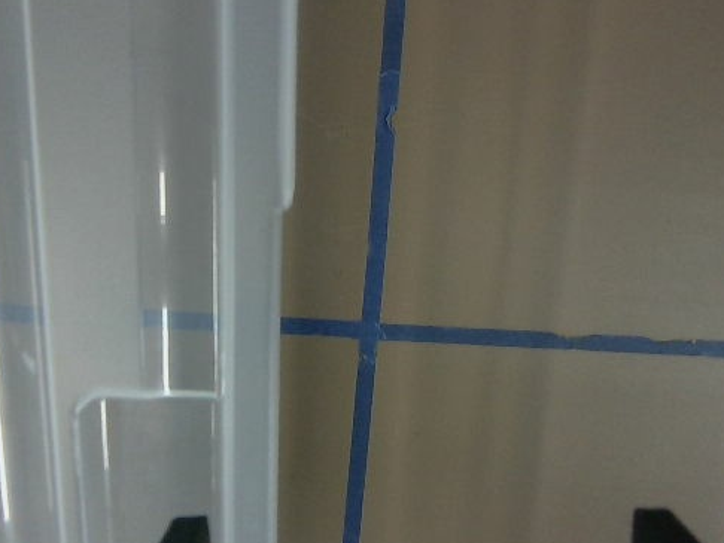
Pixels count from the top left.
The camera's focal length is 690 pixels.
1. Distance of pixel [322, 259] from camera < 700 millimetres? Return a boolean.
True
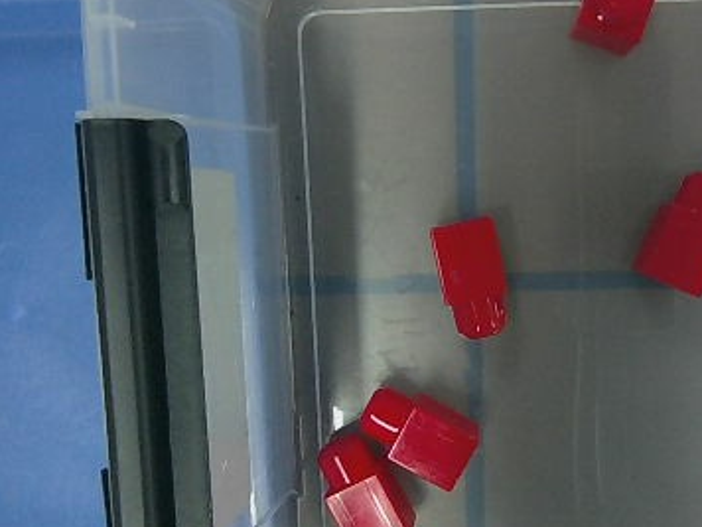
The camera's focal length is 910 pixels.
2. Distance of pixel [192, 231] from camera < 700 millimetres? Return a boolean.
True
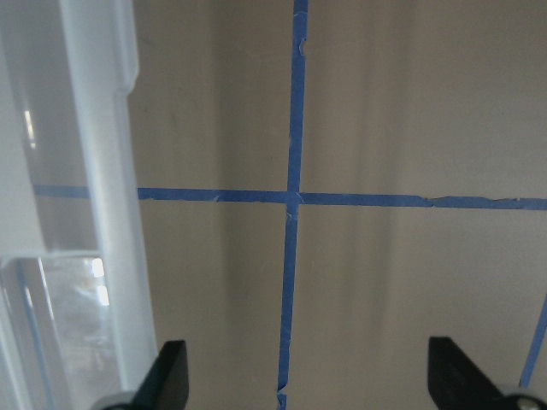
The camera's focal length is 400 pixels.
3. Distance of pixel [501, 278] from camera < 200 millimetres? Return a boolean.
False
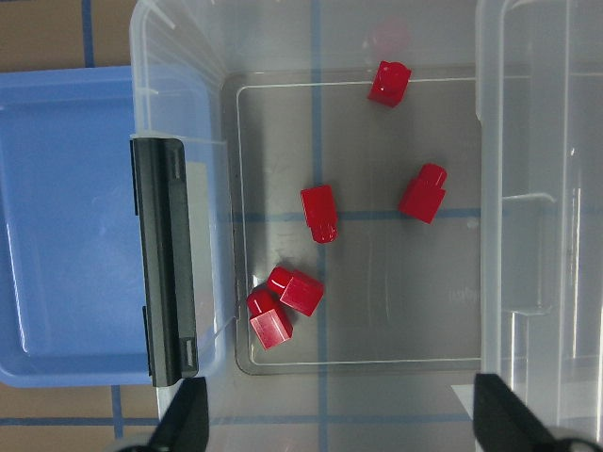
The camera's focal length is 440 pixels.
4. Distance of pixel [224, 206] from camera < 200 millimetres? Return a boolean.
False
